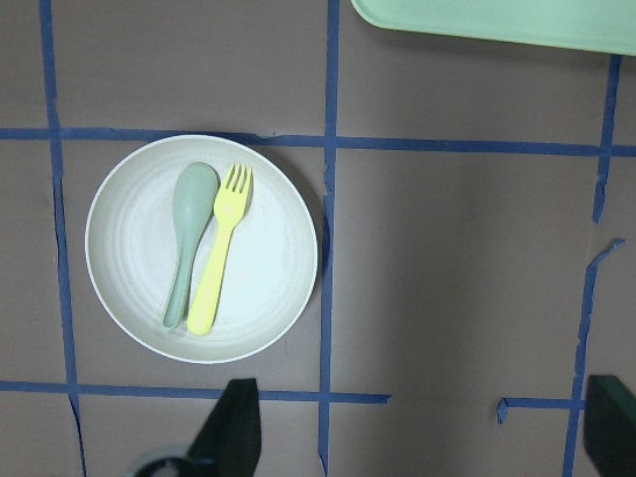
The spoon at (194, 191) gets reached by a sideways scan starting at the image centre if the scan goes which way, right or left?
1: right 2: left

2

Pushing it toward the image centre, which direction does the spoon at (194, 191) go: left or right?
1: left 2: right

2

Swinging the camera left or right: which one points it more away from the off-white plate at (130, 237)?
1: right 2: left

1

